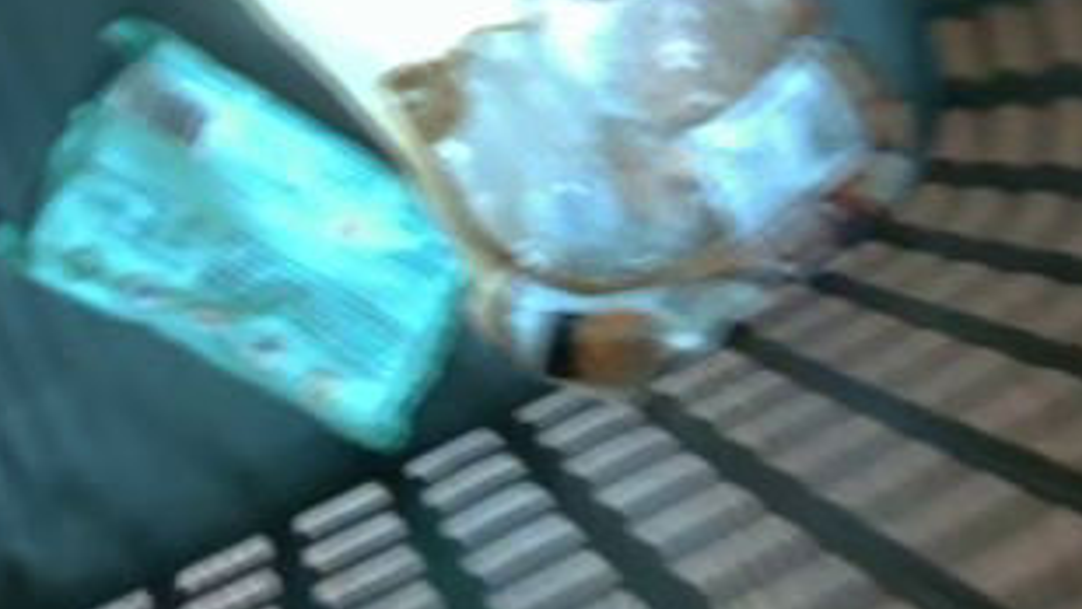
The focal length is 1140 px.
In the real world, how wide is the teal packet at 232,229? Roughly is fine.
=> Probably around 7 cm.
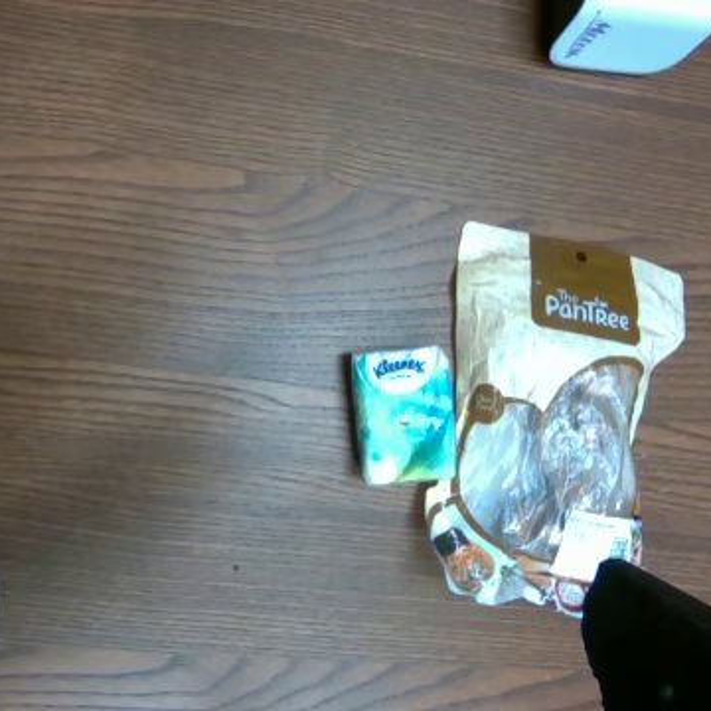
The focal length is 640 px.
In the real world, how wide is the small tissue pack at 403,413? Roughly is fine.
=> Probably around 6 cm.
